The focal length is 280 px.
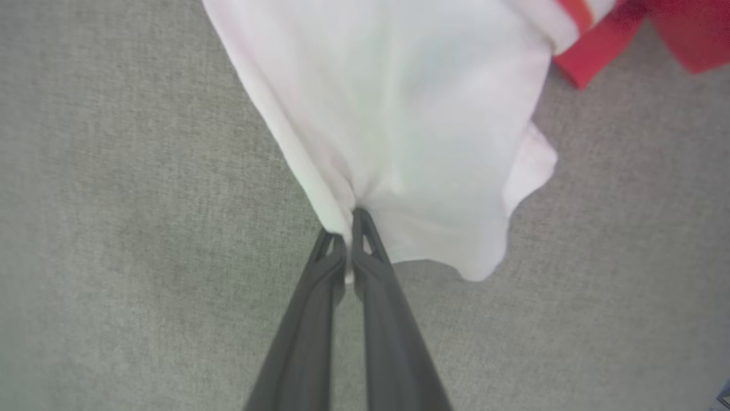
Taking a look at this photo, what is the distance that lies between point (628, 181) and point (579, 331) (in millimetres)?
66

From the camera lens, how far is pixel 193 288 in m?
0.122

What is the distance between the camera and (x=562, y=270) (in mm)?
108

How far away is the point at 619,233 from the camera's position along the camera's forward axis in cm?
10.4

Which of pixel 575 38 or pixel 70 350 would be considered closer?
pixel 575 38

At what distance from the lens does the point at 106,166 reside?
0.114 m

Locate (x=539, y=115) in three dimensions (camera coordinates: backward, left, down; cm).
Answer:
(-9.4, -6.0, -2.8)

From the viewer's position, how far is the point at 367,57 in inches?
3.53

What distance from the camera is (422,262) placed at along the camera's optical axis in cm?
10.8

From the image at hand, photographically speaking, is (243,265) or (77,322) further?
(77,322)

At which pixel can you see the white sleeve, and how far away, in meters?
(400, 114), 0.091 meters

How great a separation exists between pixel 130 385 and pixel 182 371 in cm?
3.9

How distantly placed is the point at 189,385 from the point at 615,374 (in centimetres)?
20.5

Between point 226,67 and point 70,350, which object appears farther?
point 70,350

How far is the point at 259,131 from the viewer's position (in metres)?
0.103

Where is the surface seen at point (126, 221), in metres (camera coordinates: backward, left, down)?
(-0.119, 0.103, 0.010)

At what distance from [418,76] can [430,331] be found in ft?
0.326

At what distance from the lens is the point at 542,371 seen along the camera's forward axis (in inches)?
4.74
